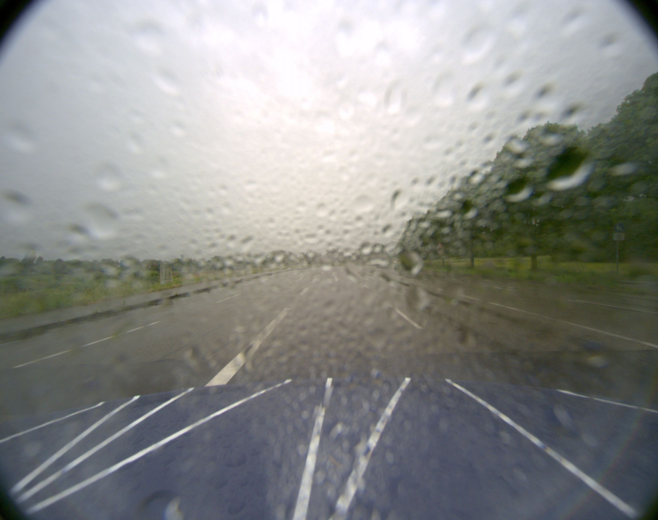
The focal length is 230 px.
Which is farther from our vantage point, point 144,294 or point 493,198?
point 493,198

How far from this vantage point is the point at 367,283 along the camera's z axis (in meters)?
15.9

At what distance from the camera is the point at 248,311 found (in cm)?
818

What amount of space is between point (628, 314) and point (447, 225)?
24591 millimetres

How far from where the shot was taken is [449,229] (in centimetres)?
2922

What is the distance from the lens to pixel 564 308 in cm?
747

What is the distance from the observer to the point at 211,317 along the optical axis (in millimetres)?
7540

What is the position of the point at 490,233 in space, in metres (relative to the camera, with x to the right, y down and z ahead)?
(18.92, -3.41, 27.27)

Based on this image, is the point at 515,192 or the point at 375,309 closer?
the point at 375,309

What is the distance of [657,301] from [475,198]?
14902 millimetres

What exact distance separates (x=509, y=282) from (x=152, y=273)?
65919 mm

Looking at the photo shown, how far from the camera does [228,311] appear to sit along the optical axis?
331 inches

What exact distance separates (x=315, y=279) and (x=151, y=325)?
46.2ft

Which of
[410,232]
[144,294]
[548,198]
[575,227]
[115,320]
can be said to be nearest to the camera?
[115,320]

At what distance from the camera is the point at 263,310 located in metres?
8.26

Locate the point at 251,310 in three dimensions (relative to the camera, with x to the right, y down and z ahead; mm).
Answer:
(-2838, 1734, 8367)

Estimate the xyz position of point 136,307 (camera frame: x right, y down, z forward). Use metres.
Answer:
(-8.00, 1.87, 9.55)

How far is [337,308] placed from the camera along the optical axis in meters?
8.06

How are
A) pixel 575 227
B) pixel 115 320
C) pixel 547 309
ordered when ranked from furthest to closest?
pixel 575 227
pixel 115 320
pixel 547 309

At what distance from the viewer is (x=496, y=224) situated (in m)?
22.0

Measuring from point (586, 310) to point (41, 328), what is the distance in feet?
53.5

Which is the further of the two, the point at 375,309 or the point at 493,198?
the point at 493,198

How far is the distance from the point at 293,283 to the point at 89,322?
36.1ft
